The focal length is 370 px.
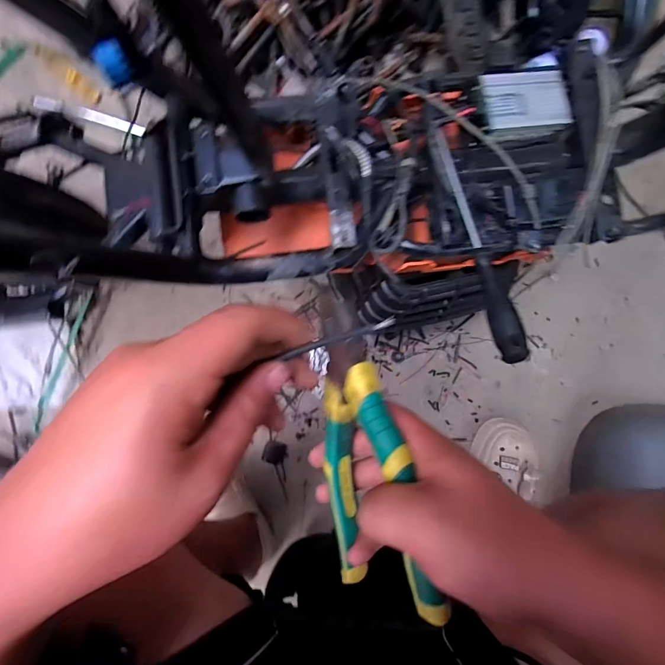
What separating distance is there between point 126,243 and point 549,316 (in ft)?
2.41

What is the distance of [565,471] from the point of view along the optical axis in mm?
736

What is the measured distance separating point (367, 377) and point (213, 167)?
0.956ft

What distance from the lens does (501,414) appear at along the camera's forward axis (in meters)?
0.73

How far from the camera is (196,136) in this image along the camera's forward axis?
38.4cm

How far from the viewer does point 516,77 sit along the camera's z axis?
438mm

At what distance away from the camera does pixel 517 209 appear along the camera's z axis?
425mm

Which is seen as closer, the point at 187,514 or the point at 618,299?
the point at 187,514

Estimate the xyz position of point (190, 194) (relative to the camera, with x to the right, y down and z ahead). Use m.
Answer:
(-0.149, -0.145, 0.392)

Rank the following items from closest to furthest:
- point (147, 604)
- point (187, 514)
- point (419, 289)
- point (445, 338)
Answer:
point (187, 514) → point (147, 604) → point (419, 289) → point (445, 338)

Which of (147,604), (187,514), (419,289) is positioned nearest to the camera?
(187,514)

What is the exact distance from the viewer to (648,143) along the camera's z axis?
1.353 ft

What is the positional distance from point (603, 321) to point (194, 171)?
2.596 feet

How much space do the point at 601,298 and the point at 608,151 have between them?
1.438 ft

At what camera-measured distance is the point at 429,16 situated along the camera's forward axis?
0.72 metres

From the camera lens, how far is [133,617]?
9.16 inches

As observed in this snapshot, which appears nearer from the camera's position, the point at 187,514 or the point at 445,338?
the point at 187,514

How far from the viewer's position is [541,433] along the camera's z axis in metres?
0.73

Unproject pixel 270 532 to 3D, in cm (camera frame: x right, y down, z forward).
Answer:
(-11.6, 37.5, 70.0)

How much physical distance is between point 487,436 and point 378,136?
1.802 feet

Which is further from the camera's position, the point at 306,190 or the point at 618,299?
the point at 618,299

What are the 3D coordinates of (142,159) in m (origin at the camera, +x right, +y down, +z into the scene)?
(-0.215, -0.195, 0.421)

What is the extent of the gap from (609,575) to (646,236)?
831 millimetres
